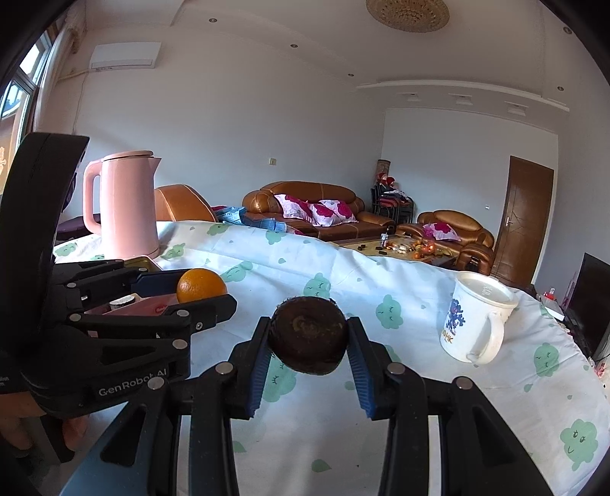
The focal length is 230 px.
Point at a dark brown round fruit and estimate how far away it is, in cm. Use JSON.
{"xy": [308, 335], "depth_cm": 10.3}
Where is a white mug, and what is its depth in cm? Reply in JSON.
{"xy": [477, 317], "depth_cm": 21.3}
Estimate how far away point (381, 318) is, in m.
0.326
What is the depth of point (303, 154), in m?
3.106
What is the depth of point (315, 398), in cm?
18.4
